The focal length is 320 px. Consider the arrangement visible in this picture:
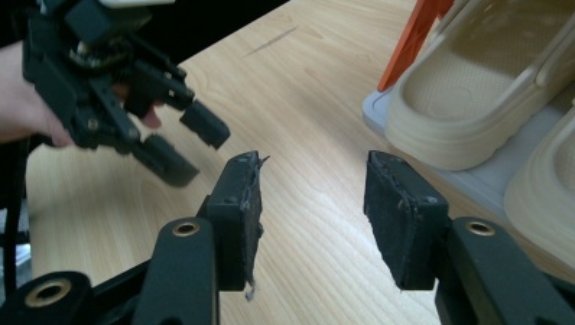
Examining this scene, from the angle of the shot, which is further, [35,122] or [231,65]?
[231,65]

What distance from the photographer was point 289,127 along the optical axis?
327mm

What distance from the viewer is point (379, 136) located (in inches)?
11.55

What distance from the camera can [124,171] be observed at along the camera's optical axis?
13.65 inches

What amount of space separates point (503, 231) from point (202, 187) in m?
0.271

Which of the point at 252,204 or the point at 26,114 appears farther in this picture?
the point at 26,114

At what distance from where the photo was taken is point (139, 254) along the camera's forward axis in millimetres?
278

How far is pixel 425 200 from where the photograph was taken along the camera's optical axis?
2.85 inches

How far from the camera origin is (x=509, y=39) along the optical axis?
0.245 meters

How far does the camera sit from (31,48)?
18.2 cm

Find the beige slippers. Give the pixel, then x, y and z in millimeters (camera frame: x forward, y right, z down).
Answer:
(481, 96), at (242, 151, -52)

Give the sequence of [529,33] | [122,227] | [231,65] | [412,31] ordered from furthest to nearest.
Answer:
[231,65], [122,227], [412,31], [529,33]

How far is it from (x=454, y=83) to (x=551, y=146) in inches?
3.70

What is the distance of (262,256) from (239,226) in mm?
187

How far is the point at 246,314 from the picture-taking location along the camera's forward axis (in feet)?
0.743

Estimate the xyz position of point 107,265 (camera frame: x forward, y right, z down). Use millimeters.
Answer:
(279, -160, 91)

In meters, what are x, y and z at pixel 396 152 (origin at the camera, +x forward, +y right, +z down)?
(0.279, 0.097, -0.009)
